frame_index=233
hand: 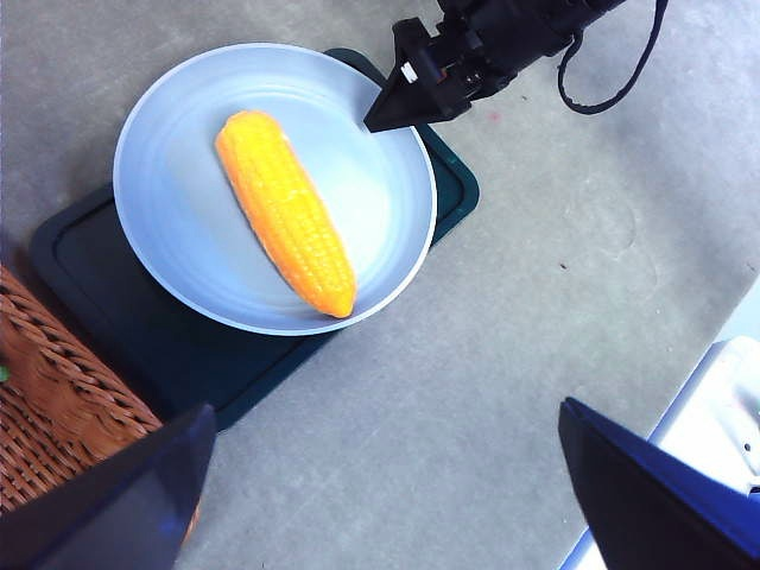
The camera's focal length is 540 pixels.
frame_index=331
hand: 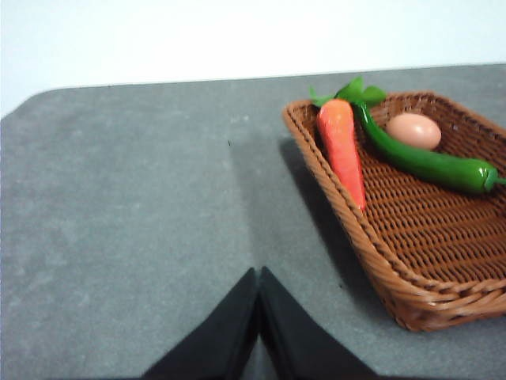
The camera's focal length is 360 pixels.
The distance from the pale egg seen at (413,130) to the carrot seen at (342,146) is 9.6 centimeters.
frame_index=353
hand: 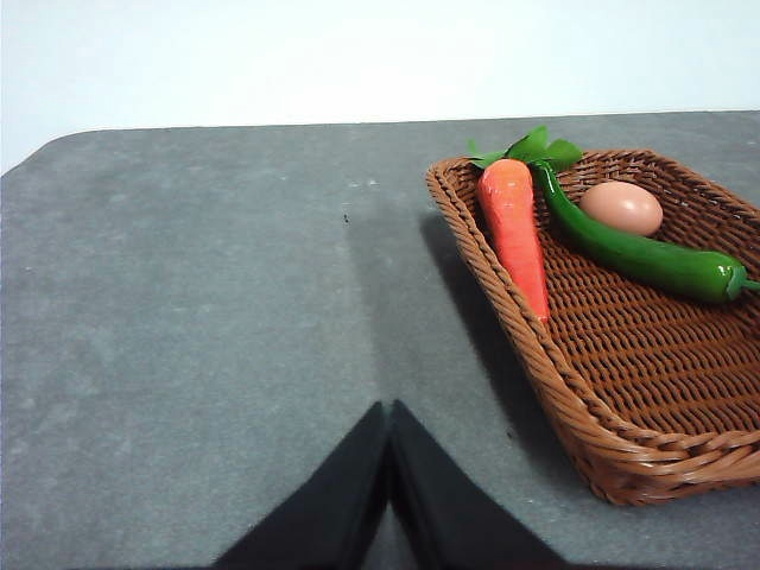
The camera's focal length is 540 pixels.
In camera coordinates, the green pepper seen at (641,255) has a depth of 35.7 centimeters.
